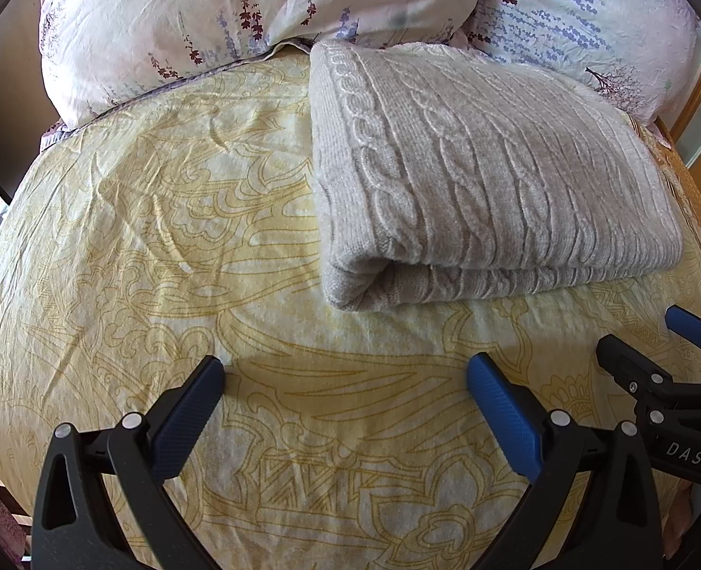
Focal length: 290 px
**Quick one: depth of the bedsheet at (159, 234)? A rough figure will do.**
Around 0.14 m.

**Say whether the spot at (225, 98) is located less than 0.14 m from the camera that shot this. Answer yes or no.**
No.

